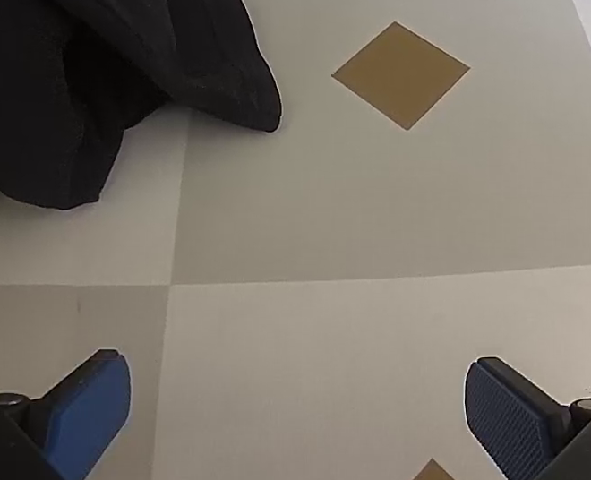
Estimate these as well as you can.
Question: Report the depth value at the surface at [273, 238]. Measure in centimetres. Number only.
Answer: 23.9

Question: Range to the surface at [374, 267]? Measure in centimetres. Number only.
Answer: 23.0

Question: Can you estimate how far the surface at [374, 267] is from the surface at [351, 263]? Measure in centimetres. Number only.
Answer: 0.8

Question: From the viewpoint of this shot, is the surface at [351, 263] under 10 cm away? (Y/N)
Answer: N

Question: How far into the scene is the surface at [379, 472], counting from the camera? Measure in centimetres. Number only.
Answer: 19.6

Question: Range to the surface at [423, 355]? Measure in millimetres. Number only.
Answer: 213

